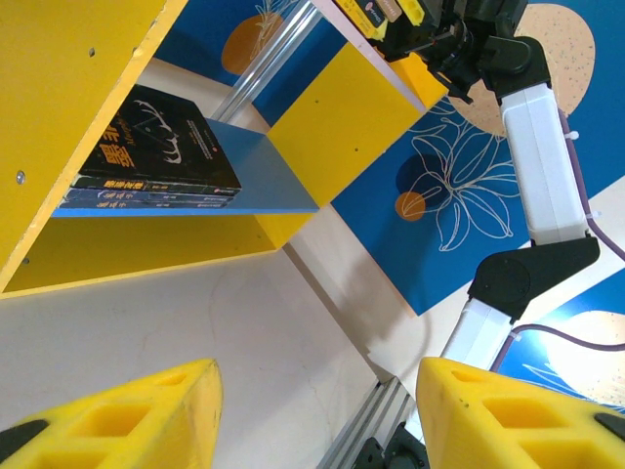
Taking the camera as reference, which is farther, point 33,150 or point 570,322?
point 570,322

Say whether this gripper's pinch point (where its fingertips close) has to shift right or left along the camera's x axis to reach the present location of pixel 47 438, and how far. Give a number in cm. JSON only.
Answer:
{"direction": "left", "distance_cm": 4.3}

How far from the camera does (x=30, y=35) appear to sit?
30.3cm

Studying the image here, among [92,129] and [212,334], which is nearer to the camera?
[92,129]

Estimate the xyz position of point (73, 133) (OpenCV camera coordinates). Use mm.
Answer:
(-178, -75, 283)

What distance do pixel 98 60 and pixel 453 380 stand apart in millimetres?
301

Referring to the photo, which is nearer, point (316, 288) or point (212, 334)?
point (212, 334)

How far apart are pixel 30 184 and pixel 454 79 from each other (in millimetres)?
475

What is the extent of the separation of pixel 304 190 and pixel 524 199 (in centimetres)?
41.1

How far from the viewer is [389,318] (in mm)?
833

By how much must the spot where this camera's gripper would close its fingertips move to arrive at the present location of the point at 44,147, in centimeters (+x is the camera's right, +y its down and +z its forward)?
(-21.4, -10.4, 20.8)

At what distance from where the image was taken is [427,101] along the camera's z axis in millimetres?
648

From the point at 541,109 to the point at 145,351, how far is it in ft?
1.742

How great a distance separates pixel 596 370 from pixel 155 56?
3.187 feet

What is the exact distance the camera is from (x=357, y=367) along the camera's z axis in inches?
29.65

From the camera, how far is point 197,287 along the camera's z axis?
0.583 m

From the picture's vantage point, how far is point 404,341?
82.3 centimetres

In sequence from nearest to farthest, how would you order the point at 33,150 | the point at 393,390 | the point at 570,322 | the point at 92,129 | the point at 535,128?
the point at 92,129 < the point at 33,150 < the point at 535,128 < the point at 570,322 < the point at 393,390

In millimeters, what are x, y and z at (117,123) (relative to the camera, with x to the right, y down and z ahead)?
(-193, -109, 377)

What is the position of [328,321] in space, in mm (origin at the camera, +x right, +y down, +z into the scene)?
(32, 180, 785)

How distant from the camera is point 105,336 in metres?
0.431

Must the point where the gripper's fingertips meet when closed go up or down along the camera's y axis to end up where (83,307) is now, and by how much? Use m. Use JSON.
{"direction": "down", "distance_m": 0.049}

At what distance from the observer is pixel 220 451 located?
1.443ft

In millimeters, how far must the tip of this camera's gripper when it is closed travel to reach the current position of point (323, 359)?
630

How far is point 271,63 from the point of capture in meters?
0.867

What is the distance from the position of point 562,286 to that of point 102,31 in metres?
0.765

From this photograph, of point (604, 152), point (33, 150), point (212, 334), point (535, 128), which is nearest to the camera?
point (33, 150)
